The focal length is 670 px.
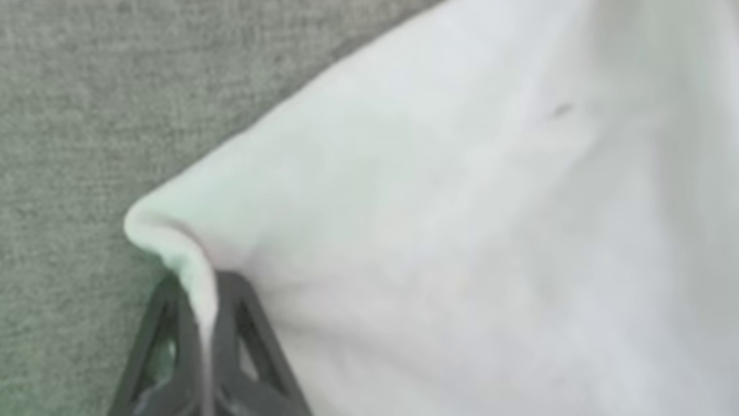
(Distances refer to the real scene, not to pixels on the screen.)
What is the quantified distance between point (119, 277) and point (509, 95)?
6.0cm

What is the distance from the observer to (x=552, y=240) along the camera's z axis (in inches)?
4.15

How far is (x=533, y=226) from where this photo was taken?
0.11 meters

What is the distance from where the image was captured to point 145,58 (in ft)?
0.27

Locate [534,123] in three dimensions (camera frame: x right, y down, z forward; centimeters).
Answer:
(2.3, -1.2, 10.3)

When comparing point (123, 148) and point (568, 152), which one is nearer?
point (123, 148)

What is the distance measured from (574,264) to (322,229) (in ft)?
0.12

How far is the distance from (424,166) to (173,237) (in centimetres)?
3.7

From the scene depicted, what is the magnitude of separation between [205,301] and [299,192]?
1.9cm

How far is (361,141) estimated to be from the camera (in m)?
0.09

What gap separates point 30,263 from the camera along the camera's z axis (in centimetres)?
8.1

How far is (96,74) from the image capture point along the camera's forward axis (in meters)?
0.08

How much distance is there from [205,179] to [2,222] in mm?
27

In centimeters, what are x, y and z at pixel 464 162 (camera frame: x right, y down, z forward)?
(1.3, -0.7, 10.1)

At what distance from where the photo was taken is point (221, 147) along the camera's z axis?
8.6 centimetres

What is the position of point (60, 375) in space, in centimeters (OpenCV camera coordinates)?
(-4.0, 2.3, 8.3)

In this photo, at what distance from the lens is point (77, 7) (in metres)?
0.08

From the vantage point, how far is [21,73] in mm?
79
